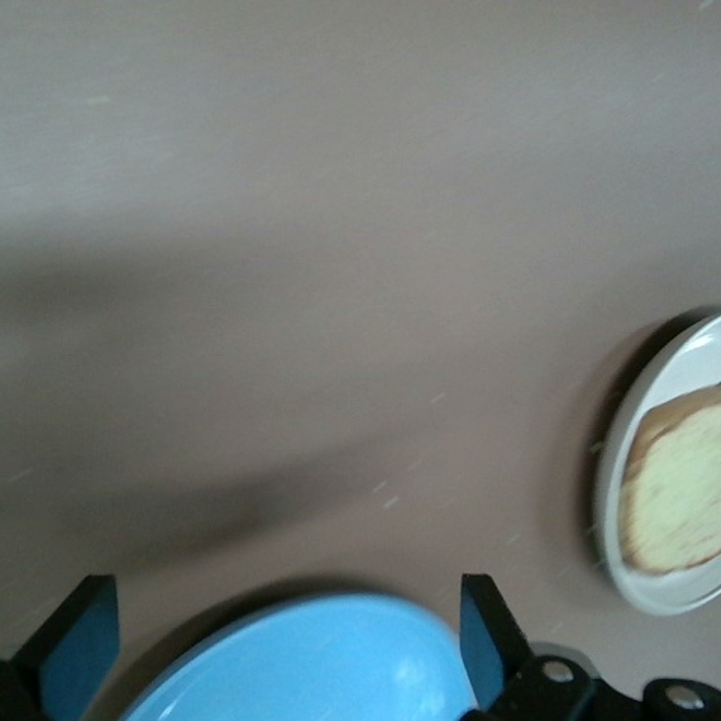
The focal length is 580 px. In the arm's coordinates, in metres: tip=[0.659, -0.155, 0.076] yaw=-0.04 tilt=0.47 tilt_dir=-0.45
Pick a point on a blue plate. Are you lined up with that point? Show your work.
Blue plate: at (358, 657)
Going straight down, the gripper lands at: (213, 468)
Offset right in the picture ~ 0.063 m
Offset up in the picture ~ -0.112 m
Picture right, in the arm's axes = (cos(yaw), sin(yaw)) = (cos(-0.04), sin(-0.04)) = (0.999, -0.040)
Picture up, in the arm's axes = (-sin(yaw), cos(yaw)) = (0.040, 0.999)
Move = offset right * picture right + offset up * picture up = 0.063 * (0.999, -0.040) + (-0.112) * (0.040, 0.999) = (0.058, -0.114) m
Goal = tip + move = (0.659, -0.155) + (0.058, -0.114) = (0.717, -0.269) m
Distance to move = sqrt(0.058**2 + (-0.114)**2) = 0.128 m
Lined up (within 0.02 m)? 0.128 >= 0.02, so no
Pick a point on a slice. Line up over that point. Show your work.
Slice: at (705, 487)
Going straight down, the gripper lands at: (213, 468)
Offset right in the picture ~ 0.299 m
Offset up in the picture ~ -0.069 m
Picture right, in the arm's axes = (cos(yaw), sin(yaw)) = (cos(-0.04), sin(-0.04)) = (0.999, -0.040)
Picture up, in the arm's axes = (-sin(yaw), cos(yaw)) = (0.040, 0.999)
Move = offset right * picture right + offset up * picture up = 0.299 * (0.999, -0.040) + (-0.069) * (0.040, 0.999) = (0.296, -0.081) m
Goal = tip + move = (0.659, -0.155) + (0.296, -0.081) = (0.955, -0.236) m
Distance to move = sqrt(0.296**2 + (-0.081)**2) = 0.307 m
Lined up to begin with (within 0.02 m)? 0.307 >= 0.02, so no
